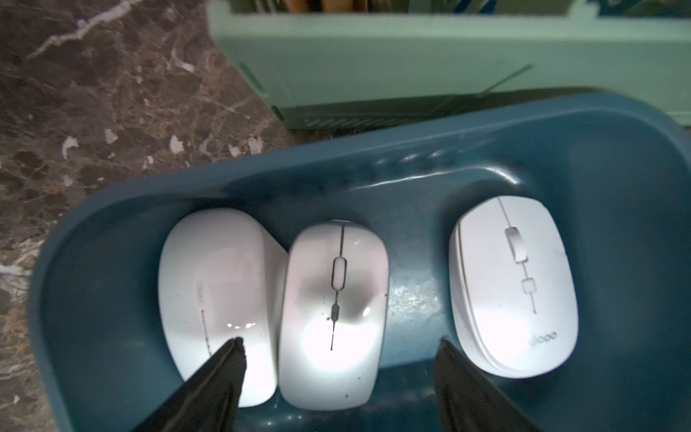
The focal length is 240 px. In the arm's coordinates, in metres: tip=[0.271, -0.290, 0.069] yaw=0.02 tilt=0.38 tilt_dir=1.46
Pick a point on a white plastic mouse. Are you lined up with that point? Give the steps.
White plastic mouse: pixel (221, 269)
Where the gripper would land: (335, 316)
Gap right in the picture ~ -0.055 m
Gap up in the picture ~ 0.024 m
Picture right, in the arm's axes = (cos(yaw), sin(yaw)) = (cos(0.02), sin(0.02)) = (1.000, 0.020)
Picture up, in the arm's axes = (-sin(yaw), cos(yaw)) = (-0.020, 1.000)
Move = gap right * picture right + gap up * picture up = -0.055 * (1.000, 0.020) + 0.024 * (-0.020, 1.000) = (-0.055, 0.023) m
New position = tip + move = (0.271, -0.290) + (-0.055, 0.023) = (0.216, -0.267) m
Distance to move = sqrt((-0.055)**2 + 0.023**2) = 0.060 m
Lined up (within 0.02 m)? 0.060 >= 0.02, so no
